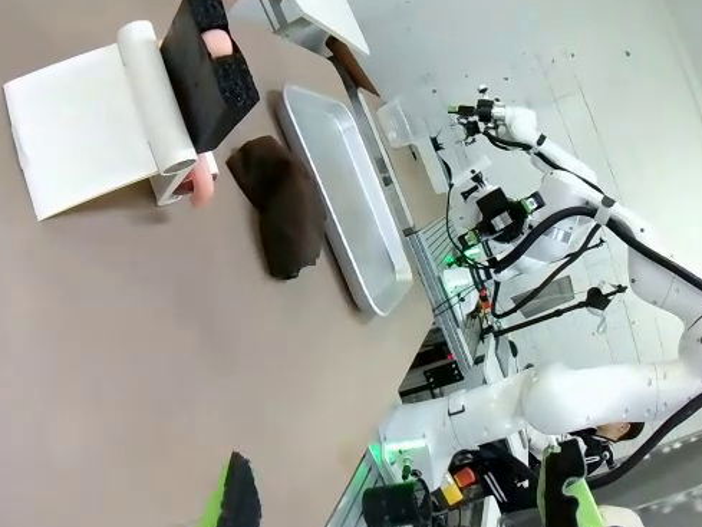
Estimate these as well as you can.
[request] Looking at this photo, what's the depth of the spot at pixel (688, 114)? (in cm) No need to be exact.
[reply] It's roughly 314cm from the lens.
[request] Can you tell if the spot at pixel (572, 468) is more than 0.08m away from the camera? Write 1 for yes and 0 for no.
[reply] 1
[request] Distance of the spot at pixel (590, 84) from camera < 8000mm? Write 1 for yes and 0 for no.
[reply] 1
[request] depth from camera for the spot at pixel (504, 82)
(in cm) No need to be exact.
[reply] Maybe 356cm.
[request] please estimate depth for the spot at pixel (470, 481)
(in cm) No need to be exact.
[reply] The spot at pixel (470, 481) sits about 112cm away.
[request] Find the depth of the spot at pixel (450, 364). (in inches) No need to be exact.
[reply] 89in from the camera.
